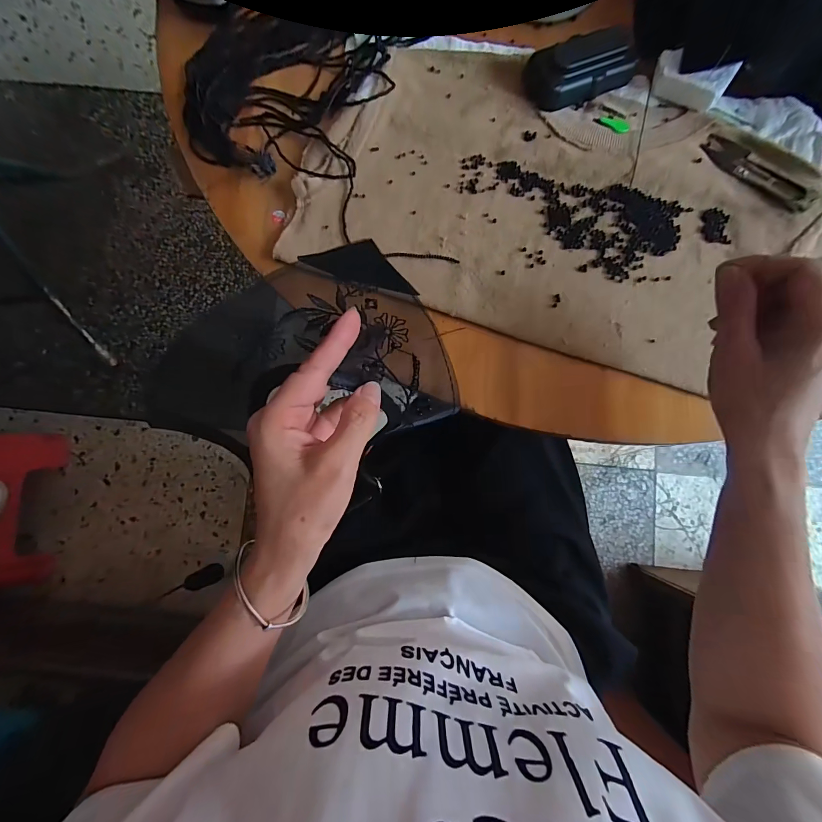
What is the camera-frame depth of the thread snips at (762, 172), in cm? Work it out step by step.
Edge pixels: (705, 141), (810, 204)
True size across the line of sight ≈ 11.0 cm
Apparent size = √((810 - 705)² + (204 - 141)²) = 122 px
Focal length ≈ 380 px
Depth = focal length · true size / apparent size = 380 · 11.0 / 122 = 34.3 cm
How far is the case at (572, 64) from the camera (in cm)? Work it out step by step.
Edge pixels: (524, 92), (635, 48)
True size across the line of sight ≈ 10.9 cm
Apparent size = √((635 - 524)² + (92 - 48)²) = 119 px
Depth = focal length · true size / apparent size = 380 · 10.9 / 119 = 34.8 cm
